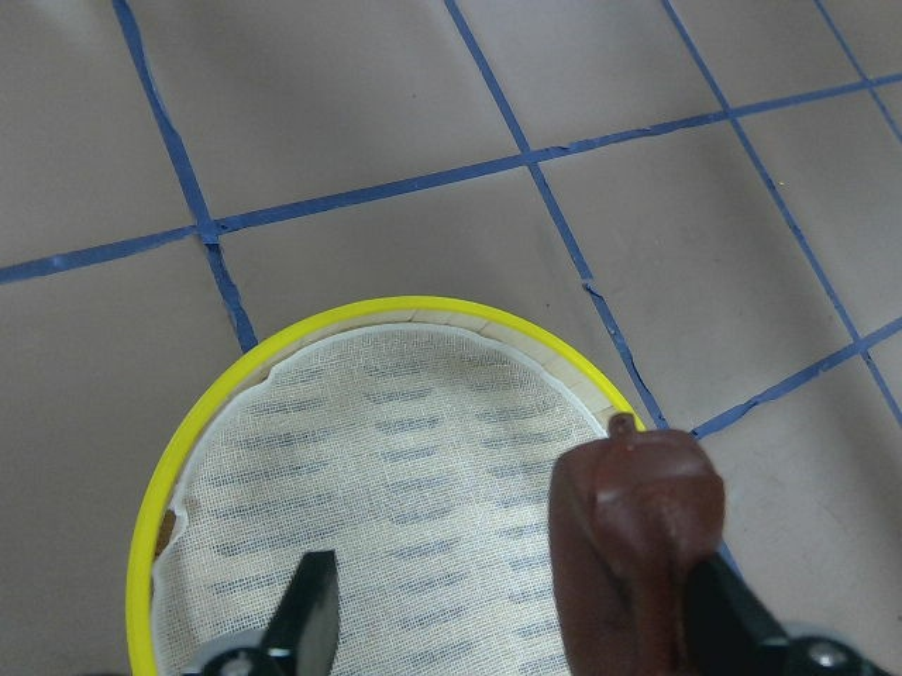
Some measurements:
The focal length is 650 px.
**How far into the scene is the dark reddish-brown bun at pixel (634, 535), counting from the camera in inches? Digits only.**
5.7

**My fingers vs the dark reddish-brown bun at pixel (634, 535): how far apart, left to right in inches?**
right: 1.1

